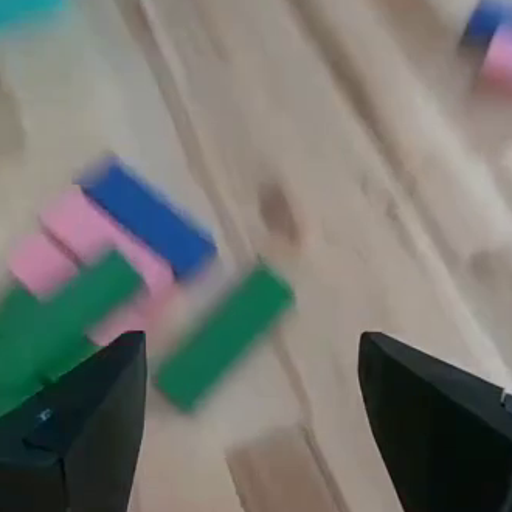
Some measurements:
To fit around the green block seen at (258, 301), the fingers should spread two centimetres.
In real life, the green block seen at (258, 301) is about seven centimetres long.
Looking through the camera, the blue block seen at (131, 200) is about twenty-five centimetres away.
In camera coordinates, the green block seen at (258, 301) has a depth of twenty-three centimetres.
